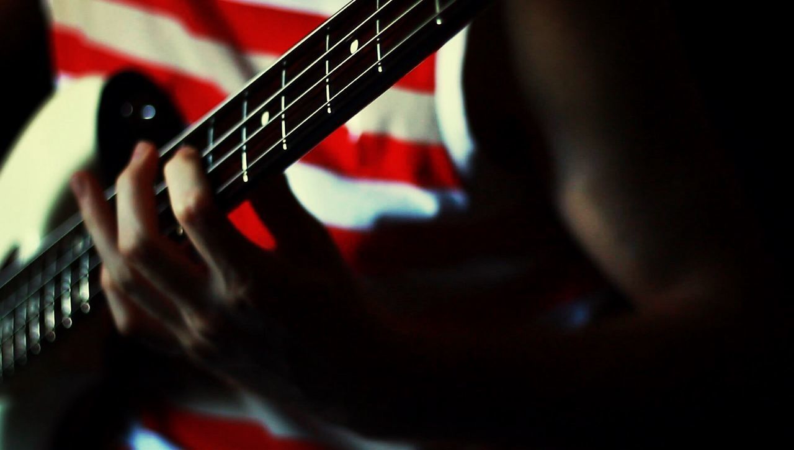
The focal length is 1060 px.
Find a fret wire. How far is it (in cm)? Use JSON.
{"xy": [244, 139], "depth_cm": 59.2}
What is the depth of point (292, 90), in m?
0.574
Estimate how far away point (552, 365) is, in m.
0.584
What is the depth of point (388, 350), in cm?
58.2
